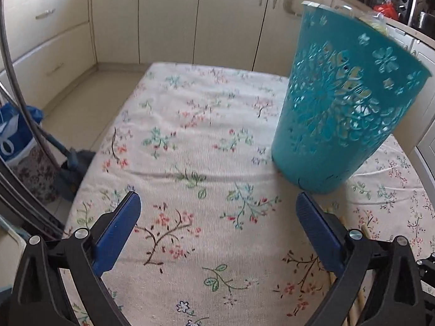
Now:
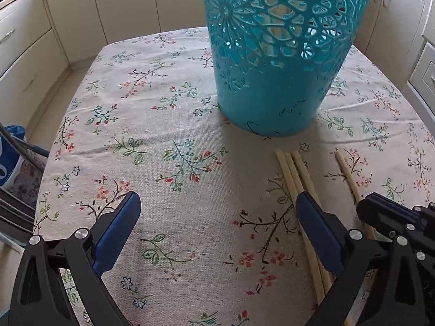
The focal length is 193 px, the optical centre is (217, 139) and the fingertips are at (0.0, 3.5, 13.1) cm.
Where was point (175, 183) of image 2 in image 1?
[237, 222]
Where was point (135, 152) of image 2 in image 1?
[198, 186]
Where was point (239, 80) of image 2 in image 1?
[308, 147]
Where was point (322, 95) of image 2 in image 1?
[359, 167]
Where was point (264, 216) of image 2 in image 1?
[304, 256]
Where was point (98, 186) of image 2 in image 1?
[157, 212]
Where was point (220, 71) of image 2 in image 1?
[291, 134]
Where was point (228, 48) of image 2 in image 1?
[310, 121]
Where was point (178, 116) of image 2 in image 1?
[238, 160]
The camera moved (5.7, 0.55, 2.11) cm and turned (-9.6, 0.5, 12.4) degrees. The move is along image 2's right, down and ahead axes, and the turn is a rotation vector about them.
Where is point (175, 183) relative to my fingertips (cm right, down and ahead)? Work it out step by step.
In image 1: (237, 222)
Lens distortion: small
Without the rotation = (237, 222) rotated by (9.6, -0.5, -12.4) degrees = (247, 181)
Disparity in x = 247 − 175 = 72 px
Pixels from centre = 247 − 217 = 30 px
Depth = (focal length × move right − pixels from centre × move ahead) / disparity = (193 × 5.7 − 30 × 2.11) / 72 = (1100.1 − 63.3) / 72 = 1036.8 / 72 = 14.4 cm
Right of the camera = (x − centre x) × depth / focal length = (175 − 217) × 14.4 / 193 = -3.1 cm
Down from the camera = (y − centre y) × depth / focal length = (183 − 139) × 14.4 / 193 = 3.3 cm
From the fingertips = (right, down, depth) − fingertips = (-3.1, 3.3, 14.4) − (0.0, 3.5, 13.1) = (-3.1, -0.2, 1.3) cm
Between the fingers? maybe
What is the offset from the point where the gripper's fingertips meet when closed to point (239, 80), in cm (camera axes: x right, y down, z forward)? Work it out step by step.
In image 1: (308, 147)
Lens distortion: too large to triangulate
Depth by eye ≈ 12.8 cm
Right of the camera = (x − centre x) × depth / focal length = (239 − 217) × 12.8 / 193 = 1.5 cm
Down from the camera = (y − centre y) × depth / focal length = (80 − 139) × 12.8 / 193 = -3.9 cm
From the fingertips = (right, down, depth) − fingertips = (1.5, -3.9, 12.8) − (0.0, 3.5, 13.1) = (1.5, -7.4, -0.3) cm
Between the fingers? no
